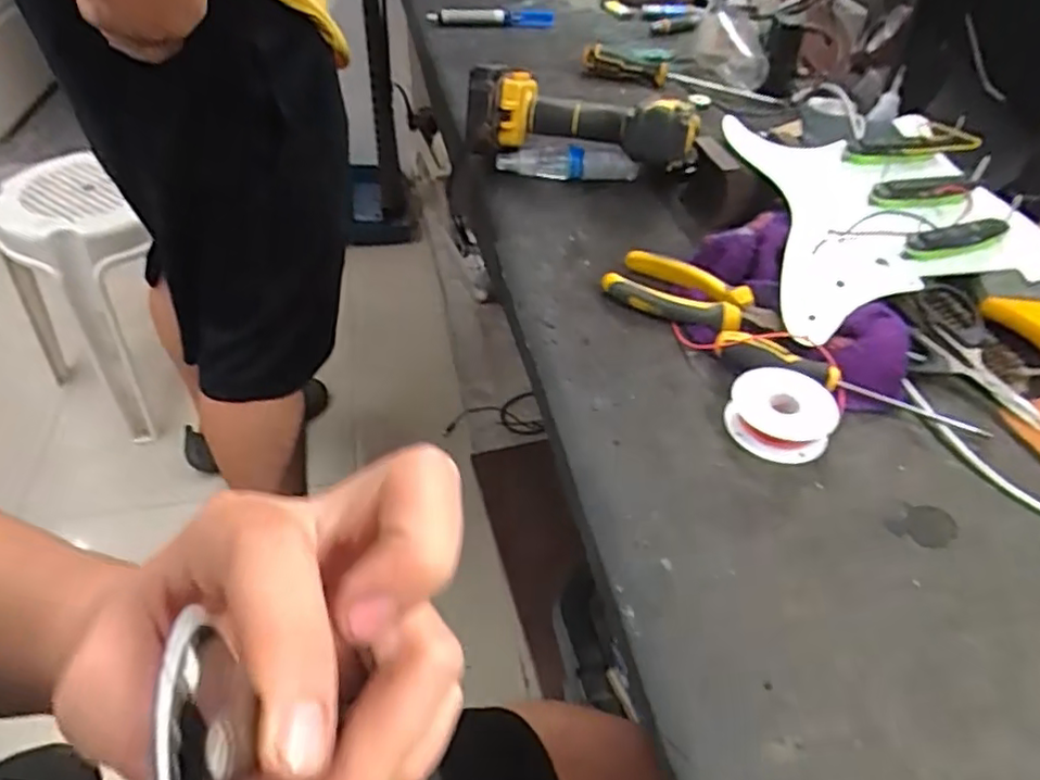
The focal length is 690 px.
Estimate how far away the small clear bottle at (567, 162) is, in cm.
66.9
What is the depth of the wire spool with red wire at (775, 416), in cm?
43.5
